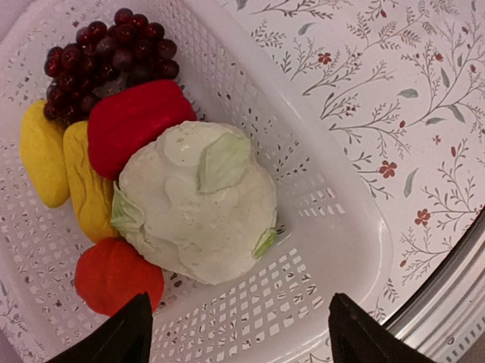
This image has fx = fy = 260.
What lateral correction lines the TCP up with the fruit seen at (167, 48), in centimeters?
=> 6.6 to the left
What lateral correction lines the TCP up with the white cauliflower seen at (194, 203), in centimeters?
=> 2.8 to the left
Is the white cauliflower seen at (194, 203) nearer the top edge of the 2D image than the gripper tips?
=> yes
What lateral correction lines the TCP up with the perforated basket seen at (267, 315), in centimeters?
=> 1.7 to the right
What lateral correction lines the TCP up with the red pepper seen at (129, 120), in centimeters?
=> 8.1 to the left
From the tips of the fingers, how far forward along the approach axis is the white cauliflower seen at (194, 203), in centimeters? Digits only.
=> 6.9
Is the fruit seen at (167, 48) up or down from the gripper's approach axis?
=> up
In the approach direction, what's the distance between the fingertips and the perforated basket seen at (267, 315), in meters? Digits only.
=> 0.035
